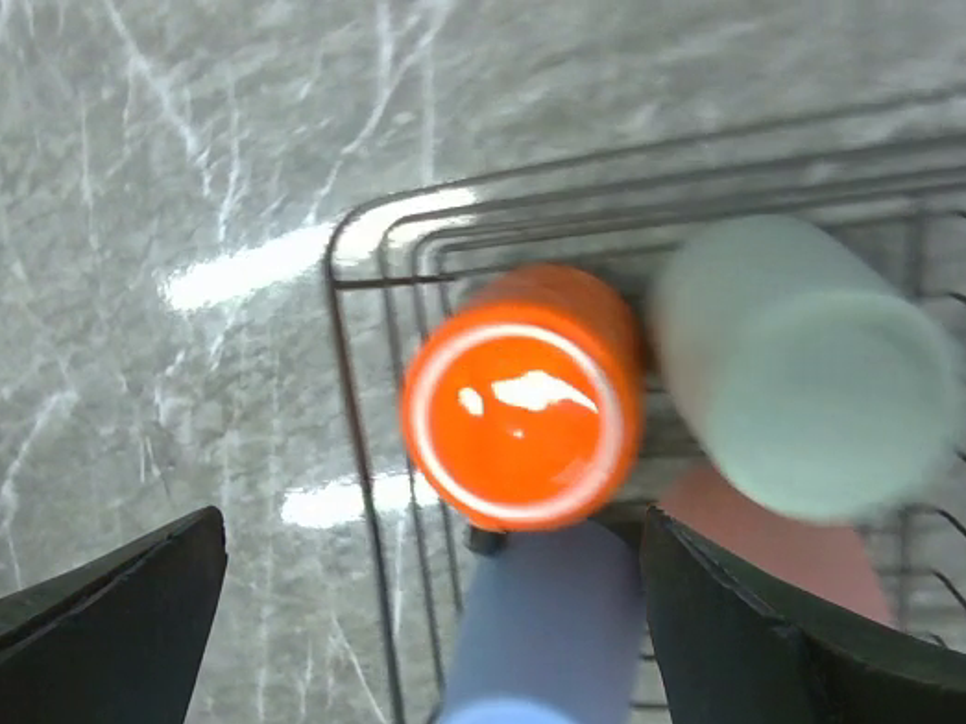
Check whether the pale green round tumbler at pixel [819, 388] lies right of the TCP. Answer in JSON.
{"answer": true}
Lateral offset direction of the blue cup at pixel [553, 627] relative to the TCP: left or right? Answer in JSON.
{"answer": "right"}
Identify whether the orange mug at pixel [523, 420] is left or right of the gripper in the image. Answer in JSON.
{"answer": "right"}
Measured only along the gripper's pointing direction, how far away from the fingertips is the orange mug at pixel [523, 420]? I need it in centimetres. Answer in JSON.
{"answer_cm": 8.2}
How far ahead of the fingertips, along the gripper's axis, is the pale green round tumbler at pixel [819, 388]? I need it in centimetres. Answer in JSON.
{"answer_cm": 4.3}
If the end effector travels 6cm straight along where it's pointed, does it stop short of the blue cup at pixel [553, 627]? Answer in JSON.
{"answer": false}
